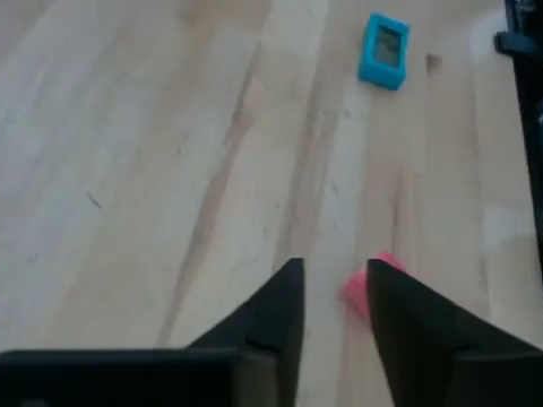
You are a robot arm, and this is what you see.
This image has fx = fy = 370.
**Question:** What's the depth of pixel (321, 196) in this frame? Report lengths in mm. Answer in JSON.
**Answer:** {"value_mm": 229}

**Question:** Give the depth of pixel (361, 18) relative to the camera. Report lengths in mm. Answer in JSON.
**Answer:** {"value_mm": 311}

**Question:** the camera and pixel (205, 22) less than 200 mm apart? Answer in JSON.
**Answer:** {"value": false}

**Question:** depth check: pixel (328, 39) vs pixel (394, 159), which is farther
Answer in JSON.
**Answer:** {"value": "pixel (328, 39)"}

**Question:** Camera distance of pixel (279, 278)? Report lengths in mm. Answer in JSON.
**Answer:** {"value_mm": 90}

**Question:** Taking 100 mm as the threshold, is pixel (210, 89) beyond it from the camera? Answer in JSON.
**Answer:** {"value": true}

